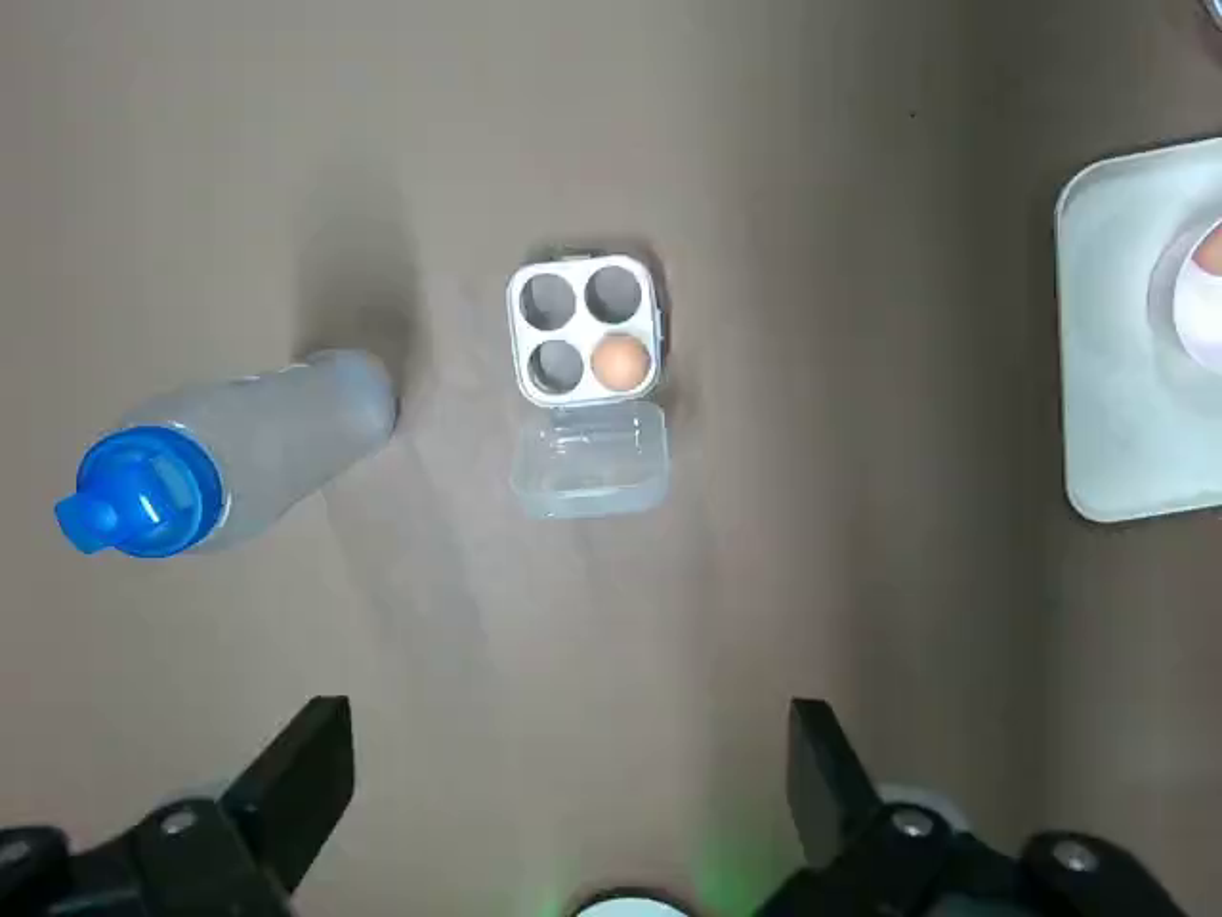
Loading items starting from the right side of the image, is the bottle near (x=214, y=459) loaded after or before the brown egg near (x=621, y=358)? after
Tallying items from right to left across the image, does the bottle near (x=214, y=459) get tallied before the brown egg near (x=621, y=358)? no
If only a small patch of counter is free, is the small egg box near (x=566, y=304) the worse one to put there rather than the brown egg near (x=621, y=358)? yes
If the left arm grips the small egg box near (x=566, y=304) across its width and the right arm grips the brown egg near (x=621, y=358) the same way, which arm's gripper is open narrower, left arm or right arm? right arm
